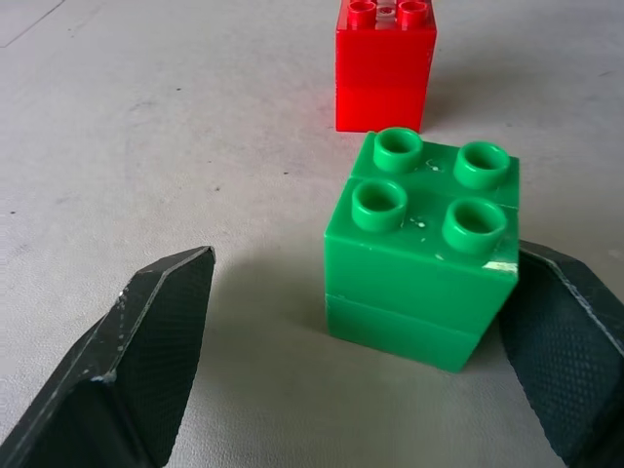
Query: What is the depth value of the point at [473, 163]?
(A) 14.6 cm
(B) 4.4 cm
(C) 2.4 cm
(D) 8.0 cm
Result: D
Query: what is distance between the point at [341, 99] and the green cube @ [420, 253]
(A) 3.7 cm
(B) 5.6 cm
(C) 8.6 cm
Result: C
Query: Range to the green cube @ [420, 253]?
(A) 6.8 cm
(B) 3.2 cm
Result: A
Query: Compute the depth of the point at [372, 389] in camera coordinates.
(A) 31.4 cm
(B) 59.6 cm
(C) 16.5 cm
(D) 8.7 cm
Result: D
